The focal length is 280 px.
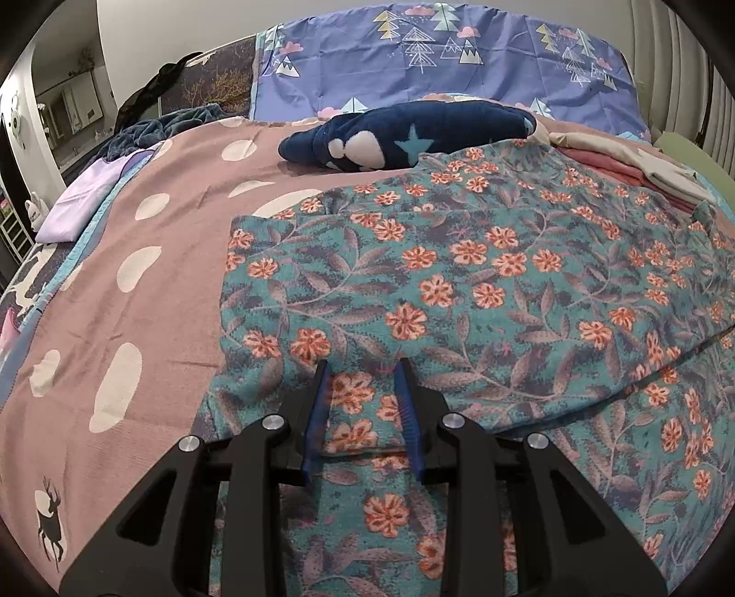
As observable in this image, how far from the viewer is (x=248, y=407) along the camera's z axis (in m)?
0.100

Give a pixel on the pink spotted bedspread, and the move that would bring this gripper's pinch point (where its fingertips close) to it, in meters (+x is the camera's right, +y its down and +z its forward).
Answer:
(138,322), offset (-0.179, -0.016, 0.038)

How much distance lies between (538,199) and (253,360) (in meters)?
0.214

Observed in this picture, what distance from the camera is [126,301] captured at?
0.201m

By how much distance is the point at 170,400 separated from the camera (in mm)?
117

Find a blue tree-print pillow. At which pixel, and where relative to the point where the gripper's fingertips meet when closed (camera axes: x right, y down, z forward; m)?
(437, 60), offset (0.223, -0.778, 0.498)

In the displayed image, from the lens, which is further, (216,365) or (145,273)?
(145,273)

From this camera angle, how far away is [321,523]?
0.236ft

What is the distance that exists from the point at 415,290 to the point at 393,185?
108 millimetres

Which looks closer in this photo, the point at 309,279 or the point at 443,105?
the point at 309,279

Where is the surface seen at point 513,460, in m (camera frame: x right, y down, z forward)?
(0.042, 0.047, 0.063)

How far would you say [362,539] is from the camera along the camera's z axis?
6.7 cm

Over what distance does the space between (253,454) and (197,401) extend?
75 millimetres

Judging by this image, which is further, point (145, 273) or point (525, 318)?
point (145, 273)

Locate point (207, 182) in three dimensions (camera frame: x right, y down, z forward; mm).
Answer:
(-254, -186, 374)

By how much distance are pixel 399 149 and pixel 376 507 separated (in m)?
0.352

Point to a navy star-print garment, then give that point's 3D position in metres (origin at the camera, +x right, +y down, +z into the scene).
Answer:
(414, 133), at (0.058, -0.197, 0.295)

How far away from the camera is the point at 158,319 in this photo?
0.534 feet

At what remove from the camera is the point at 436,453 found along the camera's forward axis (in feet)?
0.224

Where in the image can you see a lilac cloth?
(87, 202)

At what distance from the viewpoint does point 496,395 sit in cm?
9.4
